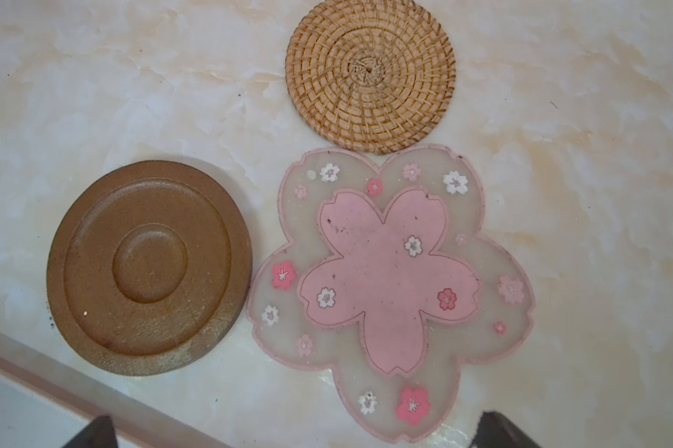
From the middle of the image, which direction, left or right, should a sideways sweep go so that it meets the brown round disc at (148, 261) on its way to the border?
=> left
To tap the brown round disc on the edge nearest to the gripper, which edge should the gripper aim for, right or left as seen by the camera?
=> right
